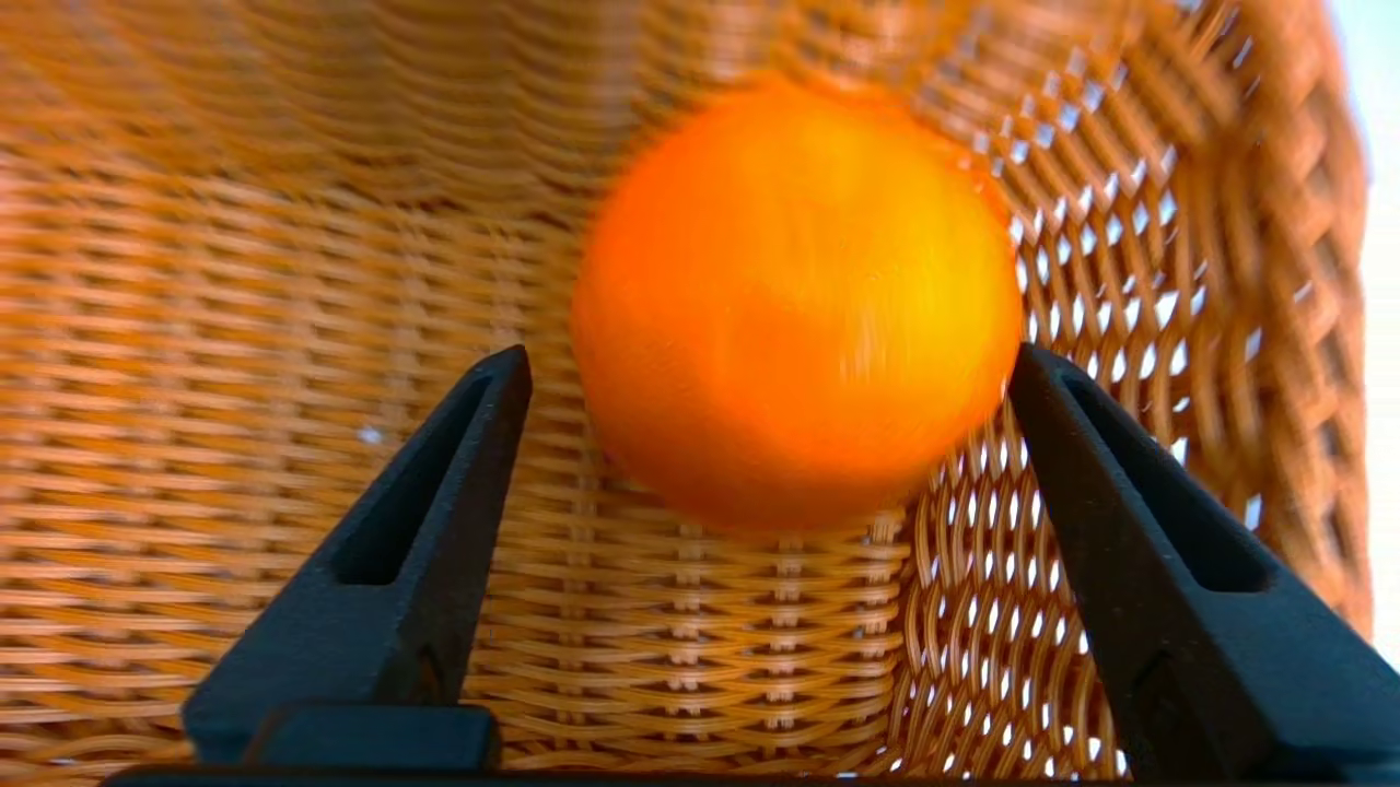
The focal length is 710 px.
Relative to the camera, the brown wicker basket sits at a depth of 15.6 cm.
